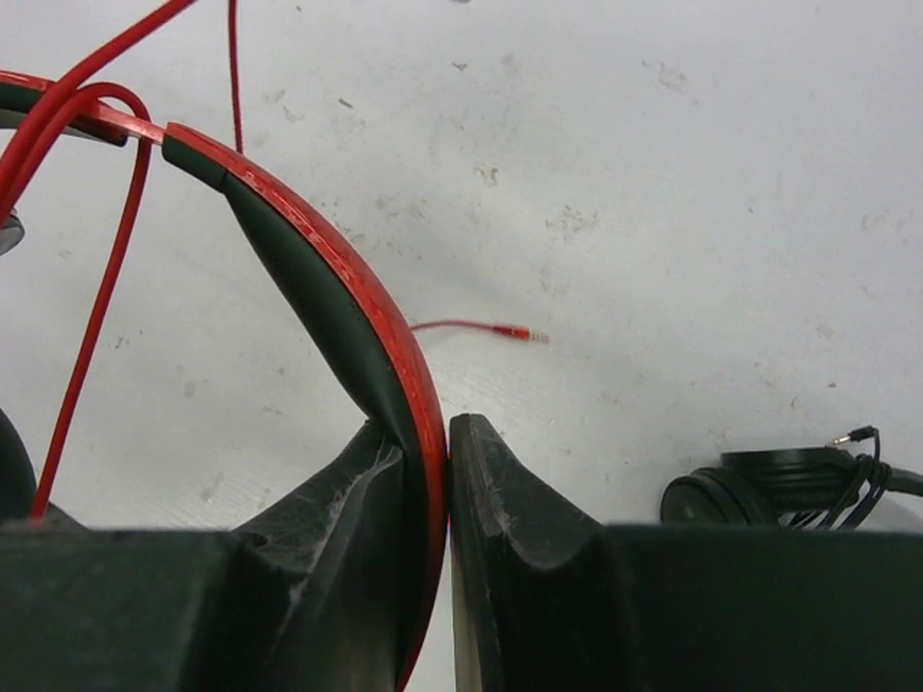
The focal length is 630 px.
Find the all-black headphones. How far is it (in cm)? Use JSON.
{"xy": [811, 486], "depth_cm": 33.1}
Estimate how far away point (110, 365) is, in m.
0.429
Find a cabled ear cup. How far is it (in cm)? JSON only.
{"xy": [710, 496], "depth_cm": 34.1}
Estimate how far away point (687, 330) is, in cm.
42.2
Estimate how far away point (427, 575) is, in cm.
11.6
